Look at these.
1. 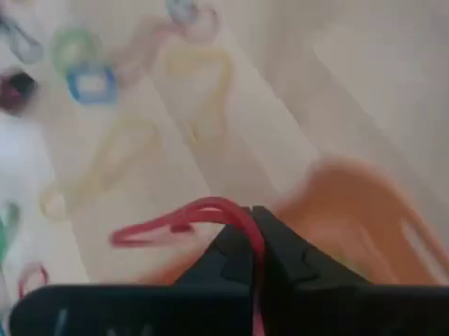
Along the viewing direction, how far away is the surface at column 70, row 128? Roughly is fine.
33cm
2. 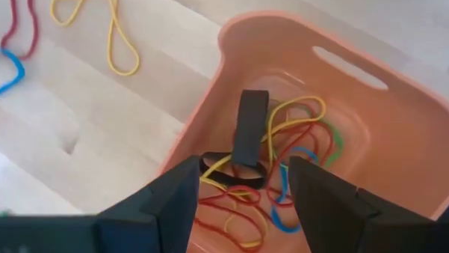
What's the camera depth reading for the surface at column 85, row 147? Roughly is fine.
25cm
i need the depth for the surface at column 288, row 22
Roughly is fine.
13cm
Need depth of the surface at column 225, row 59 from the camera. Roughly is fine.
16cm
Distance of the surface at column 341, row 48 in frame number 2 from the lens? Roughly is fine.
13cm
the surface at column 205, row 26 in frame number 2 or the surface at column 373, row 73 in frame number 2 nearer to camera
the surface at column 373, row 73 in frame number 2
